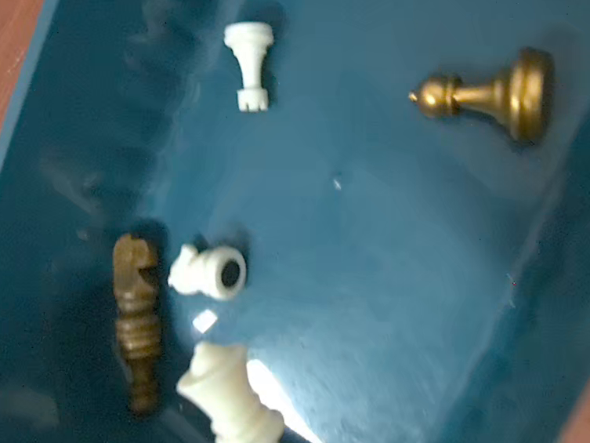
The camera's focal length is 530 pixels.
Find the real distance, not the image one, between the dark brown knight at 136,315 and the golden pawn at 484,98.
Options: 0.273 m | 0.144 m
0.144 m
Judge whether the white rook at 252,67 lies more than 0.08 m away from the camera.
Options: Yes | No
Yes
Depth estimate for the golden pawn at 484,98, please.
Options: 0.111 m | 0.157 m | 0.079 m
0.157 m
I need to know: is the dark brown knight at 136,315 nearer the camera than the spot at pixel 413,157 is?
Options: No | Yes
No
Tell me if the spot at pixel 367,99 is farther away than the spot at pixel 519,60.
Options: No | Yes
Yes
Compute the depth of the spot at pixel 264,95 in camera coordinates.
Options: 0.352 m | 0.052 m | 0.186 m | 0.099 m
0.186 m
